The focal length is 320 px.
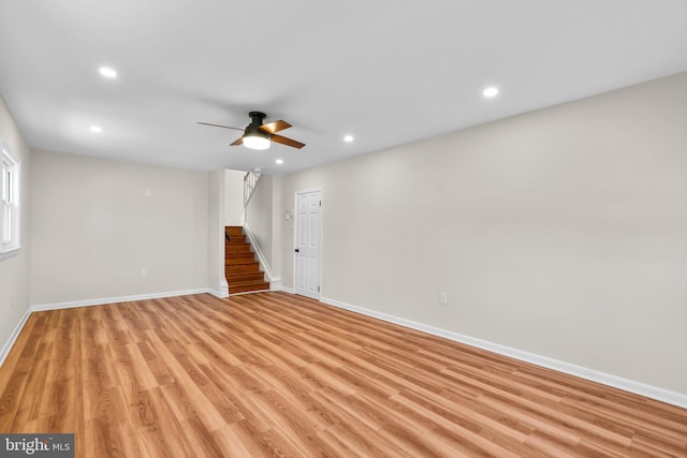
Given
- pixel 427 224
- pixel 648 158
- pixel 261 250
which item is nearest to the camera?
pixel 648 158

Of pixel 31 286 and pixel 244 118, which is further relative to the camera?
pixel 31 286

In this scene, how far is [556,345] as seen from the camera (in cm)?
318

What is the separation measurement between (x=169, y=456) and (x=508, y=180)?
3.79 meters

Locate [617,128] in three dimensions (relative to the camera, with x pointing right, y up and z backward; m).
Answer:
(2.44, 0.90, -2.86)

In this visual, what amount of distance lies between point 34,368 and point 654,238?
18.7 ft

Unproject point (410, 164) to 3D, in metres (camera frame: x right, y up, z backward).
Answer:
(0.96, 0.92, -4.59)

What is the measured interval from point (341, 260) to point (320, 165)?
6.20 ft

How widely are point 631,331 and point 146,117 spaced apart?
524 cm

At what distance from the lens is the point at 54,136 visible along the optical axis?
441cm

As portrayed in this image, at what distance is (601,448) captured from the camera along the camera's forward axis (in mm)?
2027

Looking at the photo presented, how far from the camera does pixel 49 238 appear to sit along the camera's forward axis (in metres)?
5.27

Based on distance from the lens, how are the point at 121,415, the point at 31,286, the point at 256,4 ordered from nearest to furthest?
the point at 256,4, the point at 121,415, the point at 31,286

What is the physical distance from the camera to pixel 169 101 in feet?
10.4

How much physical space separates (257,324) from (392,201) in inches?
105

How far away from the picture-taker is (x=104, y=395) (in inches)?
102

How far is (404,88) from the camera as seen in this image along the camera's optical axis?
9.48 feet

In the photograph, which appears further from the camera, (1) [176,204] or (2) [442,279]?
(1) [176,204]

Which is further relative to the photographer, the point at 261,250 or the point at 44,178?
the point at 261,250

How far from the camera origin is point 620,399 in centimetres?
262

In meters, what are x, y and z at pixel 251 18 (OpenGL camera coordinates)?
(-0.56, 1.29, -1.97)

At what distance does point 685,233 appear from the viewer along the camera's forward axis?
2.55m

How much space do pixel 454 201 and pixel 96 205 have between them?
19.7ft
